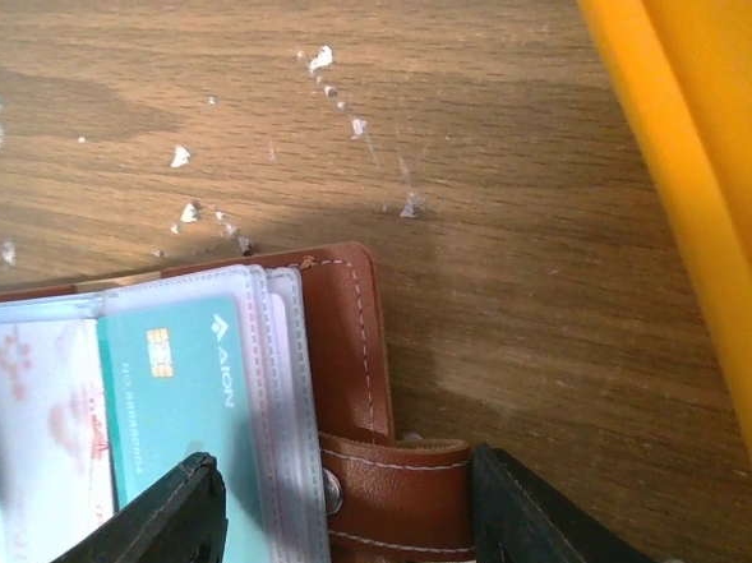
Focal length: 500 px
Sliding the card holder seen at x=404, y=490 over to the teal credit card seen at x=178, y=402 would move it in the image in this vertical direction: up.
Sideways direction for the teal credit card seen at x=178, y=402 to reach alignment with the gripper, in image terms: right.
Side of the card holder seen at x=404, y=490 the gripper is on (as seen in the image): left
